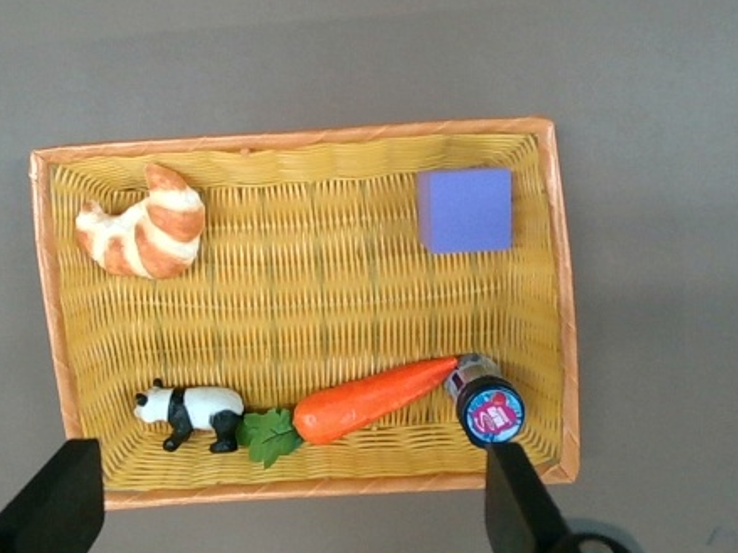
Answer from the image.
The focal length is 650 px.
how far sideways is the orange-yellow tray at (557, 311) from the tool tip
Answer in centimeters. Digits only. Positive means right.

18

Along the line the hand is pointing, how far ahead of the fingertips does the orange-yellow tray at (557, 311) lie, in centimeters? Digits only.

33

